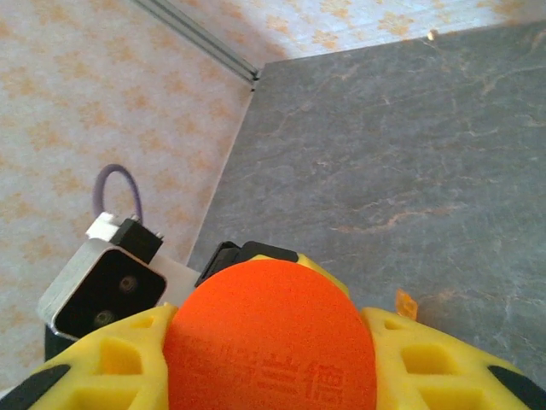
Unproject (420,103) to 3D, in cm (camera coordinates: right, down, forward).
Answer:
(20.4, -14.0, 47.1)

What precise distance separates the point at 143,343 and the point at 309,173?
0.530 metres

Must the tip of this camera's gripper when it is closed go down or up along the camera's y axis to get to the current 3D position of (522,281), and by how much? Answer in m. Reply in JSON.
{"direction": "down", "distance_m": 0.044}

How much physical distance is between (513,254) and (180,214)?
2.246 feet

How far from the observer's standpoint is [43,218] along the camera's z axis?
2.112 ft

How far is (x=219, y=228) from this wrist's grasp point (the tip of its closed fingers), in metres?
0.643

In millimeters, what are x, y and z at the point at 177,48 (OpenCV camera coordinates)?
(-220, -343, 740)

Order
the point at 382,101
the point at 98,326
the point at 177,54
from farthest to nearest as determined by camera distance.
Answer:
the point at 177,54 → the point at 382,101 → the point at 98,326

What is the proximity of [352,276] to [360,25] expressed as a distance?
0.395 metres

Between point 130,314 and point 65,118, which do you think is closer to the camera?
point 130,314

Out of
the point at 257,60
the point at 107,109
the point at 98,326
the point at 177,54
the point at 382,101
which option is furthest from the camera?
the point at 257,60

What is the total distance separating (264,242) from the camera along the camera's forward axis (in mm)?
613

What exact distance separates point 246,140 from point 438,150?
0.433 m

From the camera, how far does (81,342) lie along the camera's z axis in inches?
2.69

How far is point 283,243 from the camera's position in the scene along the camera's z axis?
578 mm

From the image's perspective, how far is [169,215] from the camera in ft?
2.655

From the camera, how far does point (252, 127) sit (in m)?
0.752

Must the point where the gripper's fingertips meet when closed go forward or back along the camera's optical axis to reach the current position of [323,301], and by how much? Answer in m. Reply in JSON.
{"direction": "back", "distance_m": 0.019}

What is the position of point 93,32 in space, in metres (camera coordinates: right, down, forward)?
(-0.351, -0.325, 0.634)

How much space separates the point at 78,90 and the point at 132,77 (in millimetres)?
110

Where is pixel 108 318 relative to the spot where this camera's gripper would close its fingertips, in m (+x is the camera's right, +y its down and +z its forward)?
(-0.078, 0.019, 0.060)

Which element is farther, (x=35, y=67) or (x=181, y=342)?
(x=35, y=67)

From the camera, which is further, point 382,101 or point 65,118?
point 65,118

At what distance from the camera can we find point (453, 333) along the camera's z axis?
360 millimetres

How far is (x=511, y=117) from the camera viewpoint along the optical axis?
15.04 inches

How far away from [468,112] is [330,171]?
21.3 cm

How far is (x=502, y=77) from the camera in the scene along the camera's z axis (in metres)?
0.402
